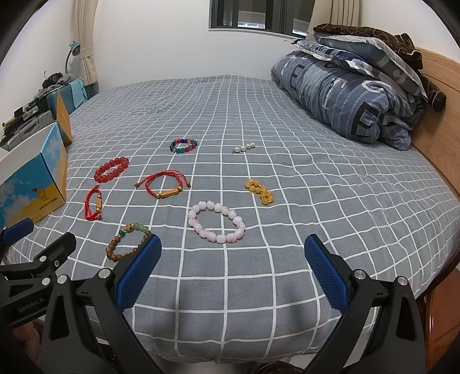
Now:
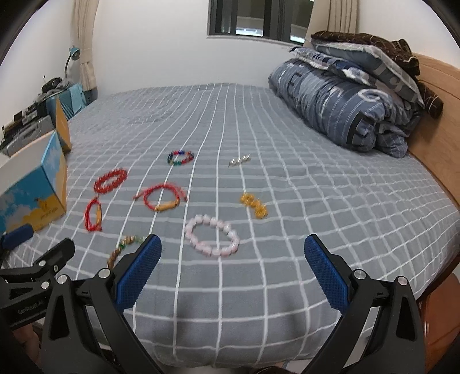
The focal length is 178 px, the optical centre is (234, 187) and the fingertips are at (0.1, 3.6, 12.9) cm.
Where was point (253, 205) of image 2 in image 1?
[259, 192]
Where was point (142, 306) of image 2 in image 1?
[142, 297]
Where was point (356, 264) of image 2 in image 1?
[364, 253]
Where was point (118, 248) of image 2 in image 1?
[117, 236]
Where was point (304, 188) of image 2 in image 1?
[310, 176]
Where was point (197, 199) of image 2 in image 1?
[200, 186]
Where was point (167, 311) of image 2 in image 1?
[169, 302]
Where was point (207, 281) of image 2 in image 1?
[211, 269]
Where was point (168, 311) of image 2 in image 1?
[169, 302]
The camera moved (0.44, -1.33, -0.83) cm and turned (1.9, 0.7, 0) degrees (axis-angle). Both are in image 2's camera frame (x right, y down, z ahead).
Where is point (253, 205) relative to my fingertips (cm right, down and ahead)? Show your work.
Same point in image 1: (259, 192)
Lens distortion: small
Corrected for the turn = (259, 192) rotated by (-1.9, -0.7, 0) degrees = (257, 198)
Parallax in y = 198 - 205 = -7 px, too small to triangulate
Depth: about 29.0 cm
Right of the camera = (x - centre x) * depth / focal length = (253 - 234) * 29.0 / 178 = 3.1 cm
Down from the camera = (y - centre y) * depth / focal length = (205 - 187) * 29.0 / 178 = 2.9 cm
From the fingertips = (right, down, depth) - fingertips = (3.1, 2.9, 29.0) - (0.1, 3.6, 12.9) = (3.0, -0.7, 16.1) cm
Between the fingers? no
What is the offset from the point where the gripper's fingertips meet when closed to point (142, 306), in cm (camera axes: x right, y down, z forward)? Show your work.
Same point in image 1: (142, 297)
Lens distortion: too large to triangulate
Depth: about 14.3 cm
Right of the camera: about -10.2 cm
Down from the camera: about 13.1 cm
From the fingertips = (right, down, depth) - fingertips = (-10.2, 13.1, 14.3) - (0.1, 3.6, 12.9) = (-10.3, 9.5, 1.4) cm
Between the fingers? no
